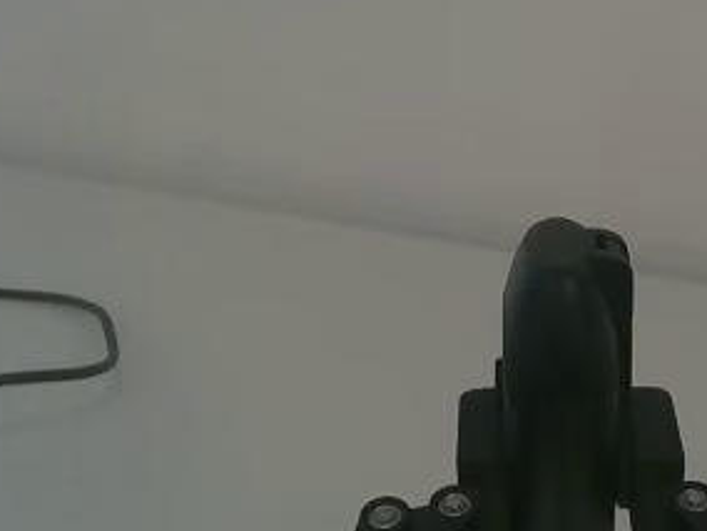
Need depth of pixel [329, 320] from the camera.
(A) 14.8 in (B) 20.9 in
(B) 20.9 in
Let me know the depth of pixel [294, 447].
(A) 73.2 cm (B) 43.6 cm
(B) 43.6 cm
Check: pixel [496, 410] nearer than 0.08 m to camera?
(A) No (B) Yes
(A) No
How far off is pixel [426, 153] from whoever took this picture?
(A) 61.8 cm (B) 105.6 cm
(A) 61.8 cm
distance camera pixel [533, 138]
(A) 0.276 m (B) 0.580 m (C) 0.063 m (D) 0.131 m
(B) 0.580 m
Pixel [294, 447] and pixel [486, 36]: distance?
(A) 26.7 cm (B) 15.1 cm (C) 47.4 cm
(A) 26.7 cm
